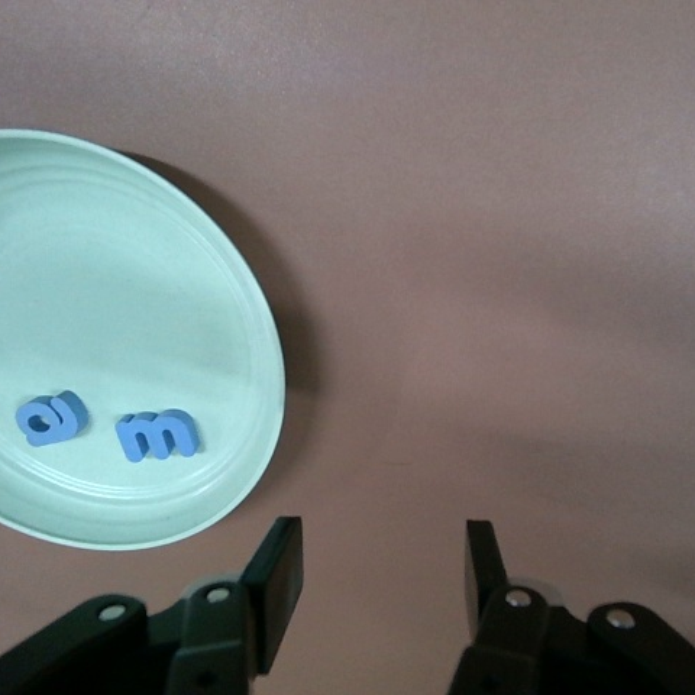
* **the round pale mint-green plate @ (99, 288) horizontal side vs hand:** Left.
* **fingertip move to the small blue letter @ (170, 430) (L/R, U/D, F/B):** 0.112m left, 0.014m up, 0.113m forward.
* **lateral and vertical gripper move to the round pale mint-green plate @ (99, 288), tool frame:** 0.138m left, 0.084m up.
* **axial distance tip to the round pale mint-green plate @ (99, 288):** 0.104m.
